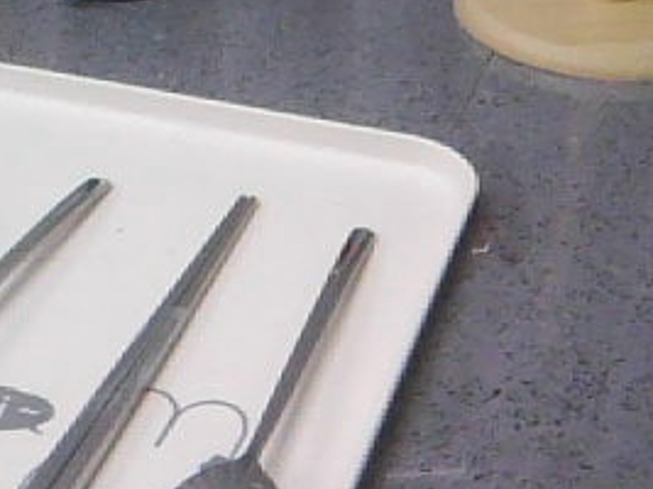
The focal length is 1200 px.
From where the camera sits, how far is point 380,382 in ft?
1.219

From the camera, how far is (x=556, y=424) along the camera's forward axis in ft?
1.179

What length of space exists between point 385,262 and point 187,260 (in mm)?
69

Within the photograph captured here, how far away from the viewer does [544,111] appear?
52.2 centimetres

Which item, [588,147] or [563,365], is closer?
[563,365]

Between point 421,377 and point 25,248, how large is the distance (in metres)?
0.144

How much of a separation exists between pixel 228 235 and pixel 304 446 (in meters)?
0.106

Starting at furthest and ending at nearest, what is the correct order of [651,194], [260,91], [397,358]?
[260,91]
[651,194]
[397,358]

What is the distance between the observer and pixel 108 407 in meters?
0.356

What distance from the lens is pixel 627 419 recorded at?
0.362m

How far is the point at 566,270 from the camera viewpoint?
0.424 metres

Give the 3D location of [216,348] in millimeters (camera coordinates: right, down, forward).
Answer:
(-35, 33, 385)

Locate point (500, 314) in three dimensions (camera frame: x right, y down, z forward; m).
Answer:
(0.059, 0.023, 0.402)

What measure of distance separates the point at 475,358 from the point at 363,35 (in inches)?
9.44

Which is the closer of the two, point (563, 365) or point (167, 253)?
point (563, 365)

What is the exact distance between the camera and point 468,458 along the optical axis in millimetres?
348

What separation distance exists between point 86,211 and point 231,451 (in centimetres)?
13.5

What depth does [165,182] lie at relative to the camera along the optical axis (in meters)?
0.464

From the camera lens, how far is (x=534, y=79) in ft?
1.790

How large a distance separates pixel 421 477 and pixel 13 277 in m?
0.161

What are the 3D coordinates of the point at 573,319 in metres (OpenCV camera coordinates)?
(0.083, 0.025, 0.402)

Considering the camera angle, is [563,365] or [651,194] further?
[651,194]

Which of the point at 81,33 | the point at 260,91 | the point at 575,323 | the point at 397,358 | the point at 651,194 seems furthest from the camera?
the point at 81,33
